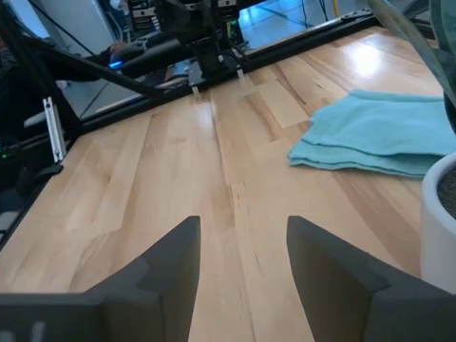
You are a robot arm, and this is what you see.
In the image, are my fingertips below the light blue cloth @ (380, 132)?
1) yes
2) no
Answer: 1
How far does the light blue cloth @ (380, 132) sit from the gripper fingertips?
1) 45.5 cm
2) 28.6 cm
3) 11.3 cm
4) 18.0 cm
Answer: 2
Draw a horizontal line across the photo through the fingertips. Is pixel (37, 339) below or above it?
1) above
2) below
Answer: 2
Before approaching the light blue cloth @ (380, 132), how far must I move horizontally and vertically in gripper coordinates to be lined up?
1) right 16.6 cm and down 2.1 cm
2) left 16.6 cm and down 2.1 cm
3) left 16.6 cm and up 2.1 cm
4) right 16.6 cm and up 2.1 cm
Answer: 1
